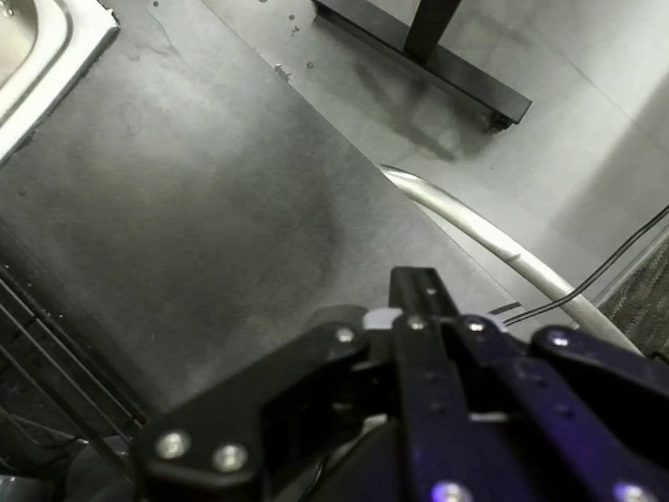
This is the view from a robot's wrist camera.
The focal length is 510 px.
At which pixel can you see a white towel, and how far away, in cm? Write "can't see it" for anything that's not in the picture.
can't see it

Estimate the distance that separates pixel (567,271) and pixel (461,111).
50.2 cm

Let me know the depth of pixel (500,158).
132.9 cm

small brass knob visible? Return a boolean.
false

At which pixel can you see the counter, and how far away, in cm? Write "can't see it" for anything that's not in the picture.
(215,245), 43.5 cm

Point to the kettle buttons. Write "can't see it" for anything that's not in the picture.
can't see it

